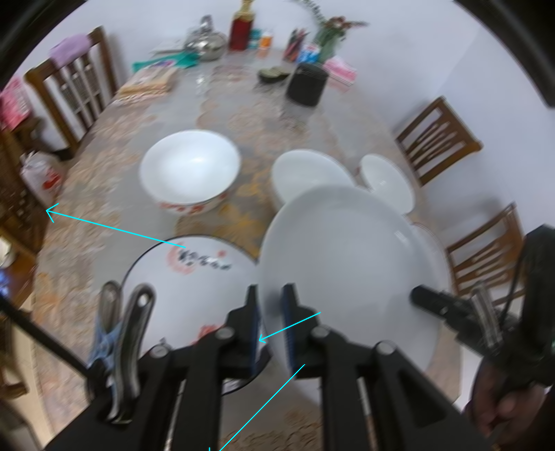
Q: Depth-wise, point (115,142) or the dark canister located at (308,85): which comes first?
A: point (115,142)
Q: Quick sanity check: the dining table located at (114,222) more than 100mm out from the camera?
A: yep
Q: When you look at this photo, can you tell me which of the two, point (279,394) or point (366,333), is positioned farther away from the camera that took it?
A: point (279,394)
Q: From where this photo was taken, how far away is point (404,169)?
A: 467mm
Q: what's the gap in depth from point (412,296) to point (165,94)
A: 228mm
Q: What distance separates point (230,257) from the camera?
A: 248mm
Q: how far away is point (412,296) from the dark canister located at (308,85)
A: 492mm
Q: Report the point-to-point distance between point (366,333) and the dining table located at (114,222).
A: 327mm
